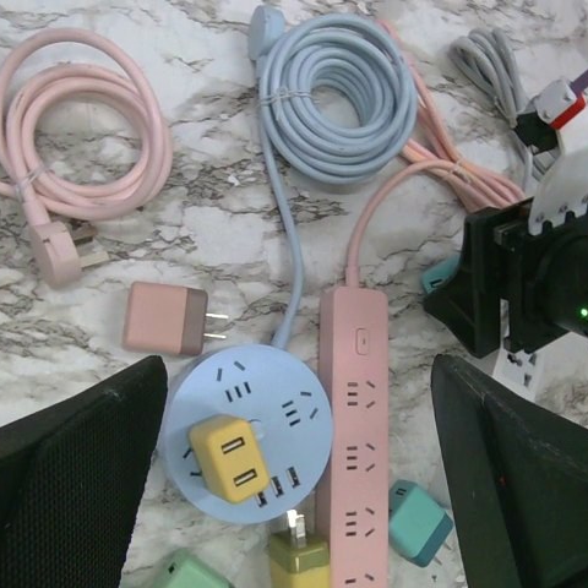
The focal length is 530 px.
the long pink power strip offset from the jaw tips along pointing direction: 15.3cm
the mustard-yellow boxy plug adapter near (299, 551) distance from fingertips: 21.5cm
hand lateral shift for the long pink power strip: 2.9cm right
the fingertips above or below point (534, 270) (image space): below
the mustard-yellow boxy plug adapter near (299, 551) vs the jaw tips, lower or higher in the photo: lower
